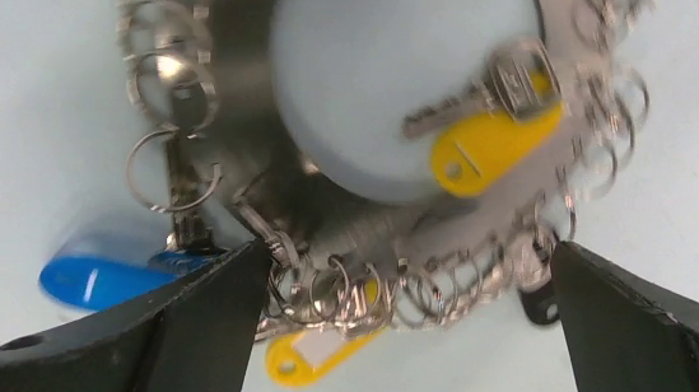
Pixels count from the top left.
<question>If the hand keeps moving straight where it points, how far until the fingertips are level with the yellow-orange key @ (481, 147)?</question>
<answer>1.5 inches.</answer>
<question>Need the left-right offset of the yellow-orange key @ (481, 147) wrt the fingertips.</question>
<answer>1.0 inches right.</answer>
